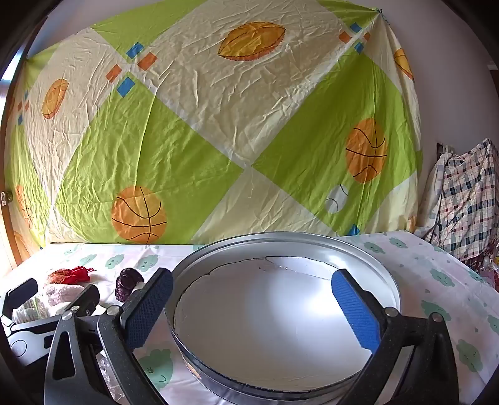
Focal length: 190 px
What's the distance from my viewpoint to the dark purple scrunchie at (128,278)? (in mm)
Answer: approximately 222 mm
